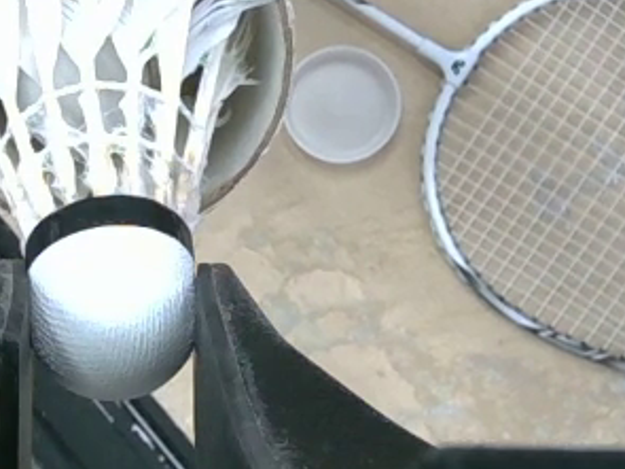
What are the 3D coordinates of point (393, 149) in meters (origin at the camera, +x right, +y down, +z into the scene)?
(0.043, -0.049, 0.544)

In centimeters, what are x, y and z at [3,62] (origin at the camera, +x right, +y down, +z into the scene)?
(-5.2, -2.9, 14.9)

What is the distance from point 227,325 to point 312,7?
1.481 ft

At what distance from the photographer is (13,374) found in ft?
0.316

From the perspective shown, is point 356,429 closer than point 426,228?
Yes

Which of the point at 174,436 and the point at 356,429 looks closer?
the point at 356,429

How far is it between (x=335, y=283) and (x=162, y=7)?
0.401 m

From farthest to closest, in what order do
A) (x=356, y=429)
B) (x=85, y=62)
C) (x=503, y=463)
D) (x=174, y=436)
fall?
(x=174, y=436) > (x=85, y=62) > (x=356, y=429) > (x=503, y=463)

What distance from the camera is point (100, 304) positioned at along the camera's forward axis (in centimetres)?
12.5

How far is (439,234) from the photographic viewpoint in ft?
1.779

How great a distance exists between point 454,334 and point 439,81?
143 millimetres

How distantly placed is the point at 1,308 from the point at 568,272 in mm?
476

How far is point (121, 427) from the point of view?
1.739 feet

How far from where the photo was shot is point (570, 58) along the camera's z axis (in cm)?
55.0

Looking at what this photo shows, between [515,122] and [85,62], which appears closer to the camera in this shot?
[85,62]

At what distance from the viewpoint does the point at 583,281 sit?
55.6cm

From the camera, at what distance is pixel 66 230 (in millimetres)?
131

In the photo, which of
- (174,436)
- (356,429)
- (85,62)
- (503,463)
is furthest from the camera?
(174,436)

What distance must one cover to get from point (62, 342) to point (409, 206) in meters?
0.430

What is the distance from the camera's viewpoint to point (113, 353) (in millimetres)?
126

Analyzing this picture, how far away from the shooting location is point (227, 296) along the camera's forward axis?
123 millimetres

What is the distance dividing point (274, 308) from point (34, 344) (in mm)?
412

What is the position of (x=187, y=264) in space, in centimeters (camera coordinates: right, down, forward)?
(-1.9, 0.4, 13.4)
